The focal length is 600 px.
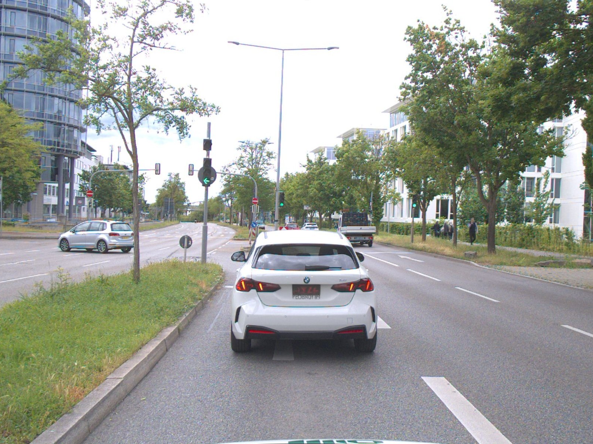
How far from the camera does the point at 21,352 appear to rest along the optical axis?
5.81 m

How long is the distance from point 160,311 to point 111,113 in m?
5.13

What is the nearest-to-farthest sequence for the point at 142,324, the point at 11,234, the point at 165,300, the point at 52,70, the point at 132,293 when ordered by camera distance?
1. the point at 142,324
2. the point at 165,300
3. the point at 132,293
4. the point at 52,70
5. the point at 11,234

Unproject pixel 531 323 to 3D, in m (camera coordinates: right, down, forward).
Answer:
(3.83, 1.58, 9.73)

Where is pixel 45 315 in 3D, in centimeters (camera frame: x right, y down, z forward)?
(-355, 125, 850)

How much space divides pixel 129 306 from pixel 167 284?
238cm

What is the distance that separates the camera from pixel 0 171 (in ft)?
195

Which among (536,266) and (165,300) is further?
(536,266)

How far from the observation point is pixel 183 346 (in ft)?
25.5

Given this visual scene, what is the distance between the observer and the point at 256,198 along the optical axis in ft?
180

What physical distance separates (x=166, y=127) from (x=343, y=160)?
4931 cm

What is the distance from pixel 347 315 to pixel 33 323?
4.26 meters

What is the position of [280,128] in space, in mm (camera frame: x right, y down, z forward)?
(-960, -5217, 35138)

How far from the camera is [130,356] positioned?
6.25m

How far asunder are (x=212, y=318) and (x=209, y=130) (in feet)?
32.8

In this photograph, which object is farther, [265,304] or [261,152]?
[261,152]

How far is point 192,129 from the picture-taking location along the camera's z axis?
11.5 meters

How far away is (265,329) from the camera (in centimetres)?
654

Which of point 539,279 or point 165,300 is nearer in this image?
point 165,300

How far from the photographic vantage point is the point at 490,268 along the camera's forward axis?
22.0 meters

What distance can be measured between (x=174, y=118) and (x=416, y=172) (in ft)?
80.0

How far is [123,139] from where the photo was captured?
474 inches

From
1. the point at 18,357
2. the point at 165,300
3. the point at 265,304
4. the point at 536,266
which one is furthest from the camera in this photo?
the point at 536,266
